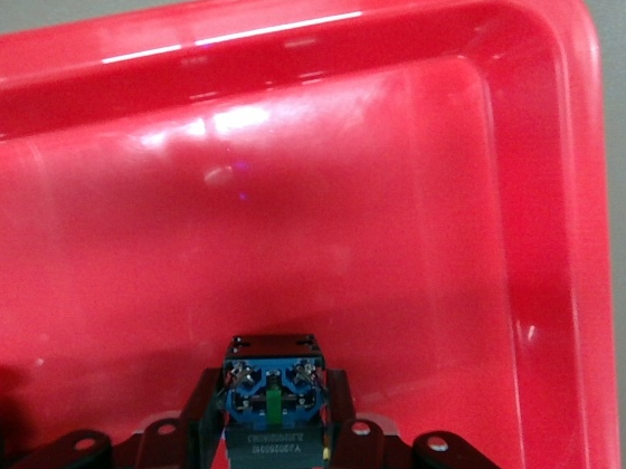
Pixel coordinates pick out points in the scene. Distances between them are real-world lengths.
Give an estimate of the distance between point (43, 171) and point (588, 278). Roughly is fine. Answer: 195mm
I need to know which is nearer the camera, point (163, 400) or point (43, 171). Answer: point (43, 171)
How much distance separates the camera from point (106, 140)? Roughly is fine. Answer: 147mm
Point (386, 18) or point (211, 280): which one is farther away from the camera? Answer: point (211, 280)
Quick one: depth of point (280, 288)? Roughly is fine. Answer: 167mm
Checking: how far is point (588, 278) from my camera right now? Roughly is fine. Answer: 155mm
